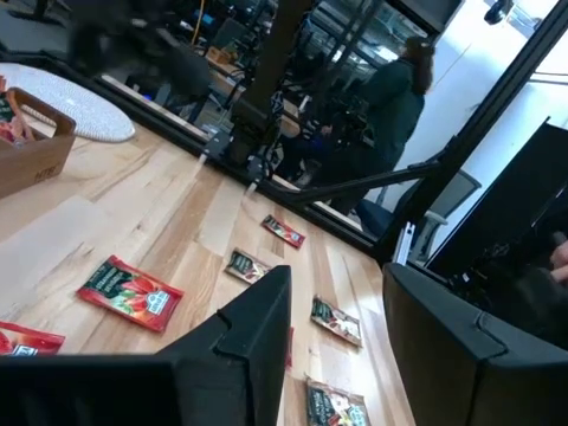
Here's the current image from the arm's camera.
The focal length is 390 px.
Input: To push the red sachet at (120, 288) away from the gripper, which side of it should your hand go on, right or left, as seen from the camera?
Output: right
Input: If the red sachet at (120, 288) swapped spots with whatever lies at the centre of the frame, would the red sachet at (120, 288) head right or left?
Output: right
